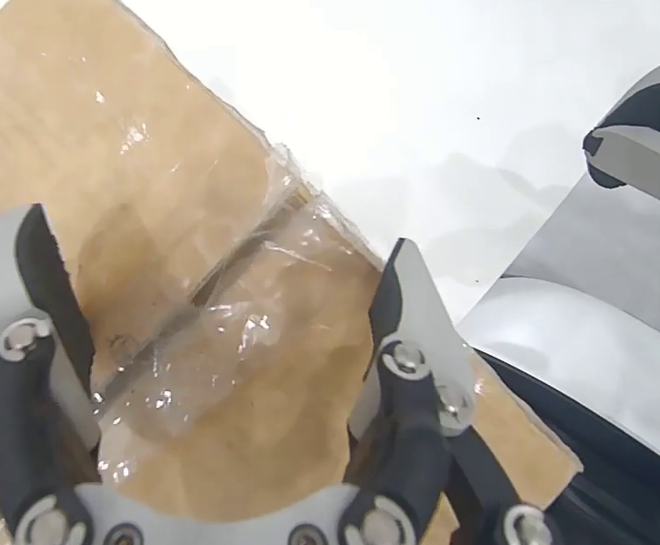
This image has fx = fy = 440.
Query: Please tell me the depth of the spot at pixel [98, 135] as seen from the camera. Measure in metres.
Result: 0.127 metres from the camera.
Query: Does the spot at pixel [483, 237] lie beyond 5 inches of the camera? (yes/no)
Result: yes
